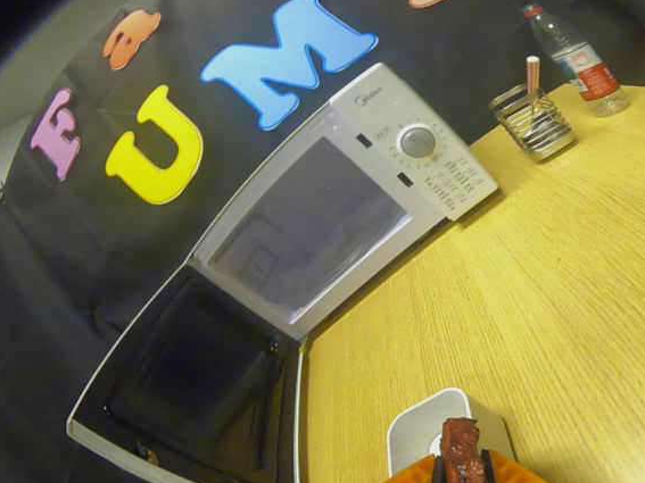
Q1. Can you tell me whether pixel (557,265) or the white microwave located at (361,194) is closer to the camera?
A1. Pixel (557,265)

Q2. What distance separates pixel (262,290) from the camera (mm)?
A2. 543 millimetres

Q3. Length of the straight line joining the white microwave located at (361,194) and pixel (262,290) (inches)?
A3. 8.4 inches

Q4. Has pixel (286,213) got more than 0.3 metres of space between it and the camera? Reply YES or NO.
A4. YES

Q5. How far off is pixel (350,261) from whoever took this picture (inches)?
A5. 20.1 inches

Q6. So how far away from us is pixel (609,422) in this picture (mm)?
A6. 134 millimetres

